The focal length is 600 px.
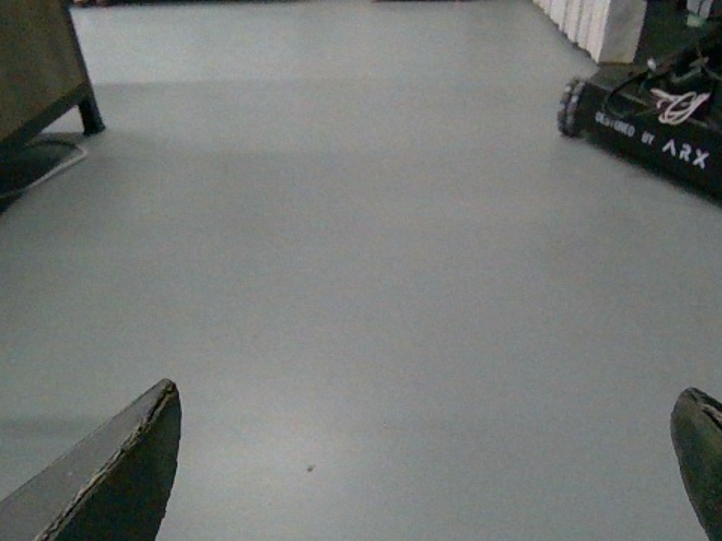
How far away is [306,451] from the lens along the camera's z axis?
725mm

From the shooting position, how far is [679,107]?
1.149m

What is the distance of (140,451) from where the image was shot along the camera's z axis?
84mm

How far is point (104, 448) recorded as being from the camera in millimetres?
81

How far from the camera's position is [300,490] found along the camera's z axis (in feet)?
2.235

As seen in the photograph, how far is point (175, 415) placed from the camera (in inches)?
3.90

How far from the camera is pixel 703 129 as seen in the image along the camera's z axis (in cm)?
110.0

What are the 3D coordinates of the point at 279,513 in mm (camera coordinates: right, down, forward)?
(-90, 267, 659)

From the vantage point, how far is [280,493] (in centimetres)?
67.8

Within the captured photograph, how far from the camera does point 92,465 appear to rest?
7.7cm
